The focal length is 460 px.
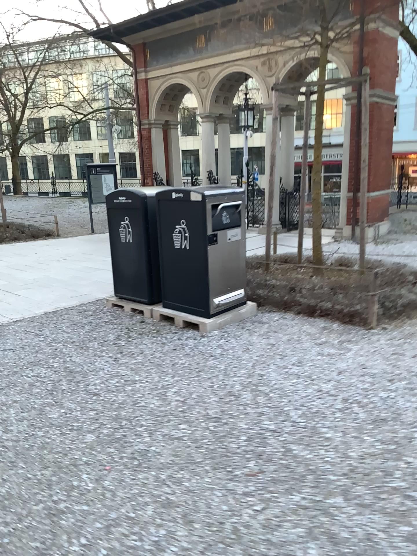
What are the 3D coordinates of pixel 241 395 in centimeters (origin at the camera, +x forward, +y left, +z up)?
(319, -23, -86)

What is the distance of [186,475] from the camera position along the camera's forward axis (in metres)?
2.35

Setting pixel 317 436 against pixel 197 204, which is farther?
pixel 197 204

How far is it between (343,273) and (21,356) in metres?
3.26

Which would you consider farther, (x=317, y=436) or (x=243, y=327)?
(x=243, y=327)

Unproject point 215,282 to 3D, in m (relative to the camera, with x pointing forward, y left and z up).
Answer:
(4.48, -0.07, -0.10)

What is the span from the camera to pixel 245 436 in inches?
106

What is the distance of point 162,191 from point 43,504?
3168 mm

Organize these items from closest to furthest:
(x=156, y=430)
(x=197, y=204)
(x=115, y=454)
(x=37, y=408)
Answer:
(x=115, y=454) → (x=156, y=430) → (x=37, y=408) → (x=197, y=204)

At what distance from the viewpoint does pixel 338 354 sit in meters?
3.83

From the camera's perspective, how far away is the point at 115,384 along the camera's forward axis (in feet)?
11.2

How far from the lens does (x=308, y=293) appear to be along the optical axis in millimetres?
4781

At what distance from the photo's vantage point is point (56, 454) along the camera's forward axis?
2.56 meters

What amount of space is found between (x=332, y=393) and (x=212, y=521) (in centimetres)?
143

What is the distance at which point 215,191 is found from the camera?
4383 millimetres

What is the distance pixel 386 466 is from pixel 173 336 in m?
2.39

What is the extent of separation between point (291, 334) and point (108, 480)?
94.0 inches

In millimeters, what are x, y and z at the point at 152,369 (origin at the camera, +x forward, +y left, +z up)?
(3658, 442, -774)

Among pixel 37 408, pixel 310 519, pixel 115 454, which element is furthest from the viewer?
pixel 37 408

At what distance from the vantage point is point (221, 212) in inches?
174

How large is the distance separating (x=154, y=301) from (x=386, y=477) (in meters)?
3.17

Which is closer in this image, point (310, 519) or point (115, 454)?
point (310, 519)

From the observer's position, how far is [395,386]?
3230 millimetres
